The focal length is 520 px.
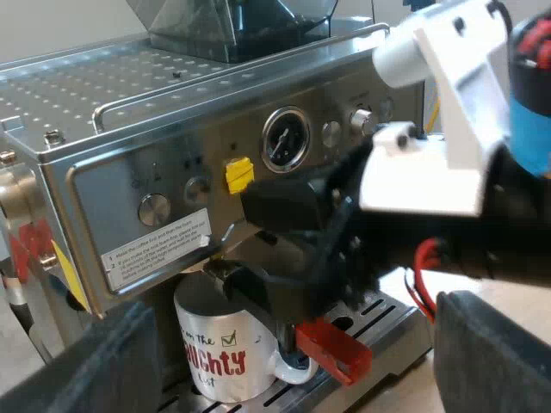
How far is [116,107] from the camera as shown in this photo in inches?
11.39

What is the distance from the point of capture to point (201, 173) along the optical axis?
31.5cm

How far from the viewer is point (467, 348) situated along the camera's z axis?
99mm

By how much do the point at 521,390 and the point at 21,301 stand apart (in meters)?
0.642

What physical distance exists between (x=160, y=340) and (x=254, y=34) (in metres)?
0.278

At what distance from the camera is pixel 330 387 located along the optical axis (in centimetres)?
46.4

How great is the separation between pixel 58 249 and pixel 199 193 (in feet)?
0.283

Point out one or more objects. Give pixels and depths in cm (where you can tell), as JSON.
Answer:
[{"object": "holder", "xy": [267, 297]}, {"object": "espresso machine", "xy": [129, 113], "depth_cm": 29.0}, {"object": "mug", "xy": [219, 361], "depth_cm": 43.1}]

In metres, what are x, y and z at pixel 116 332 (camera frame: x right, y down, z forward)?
(-0.031, 0.021, 0.099)

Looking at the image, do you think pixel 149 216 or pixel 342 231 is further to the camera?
pixel 149 216

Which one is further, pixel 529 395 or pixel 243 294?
pixel 243 294

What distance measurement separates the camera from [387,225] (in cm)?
28.0

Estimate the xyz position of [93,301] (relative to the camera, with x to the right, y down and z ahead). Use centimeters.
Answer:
(-10.6, 4.6, 29.6)

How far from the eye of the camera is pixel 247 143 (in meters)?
0.332

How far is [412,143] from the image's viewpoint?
272 mm

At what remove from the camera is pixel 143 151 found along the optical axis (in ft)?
0.932

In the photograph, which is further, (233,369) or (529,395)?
(233,369)

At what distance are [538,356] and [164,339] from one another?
431mm
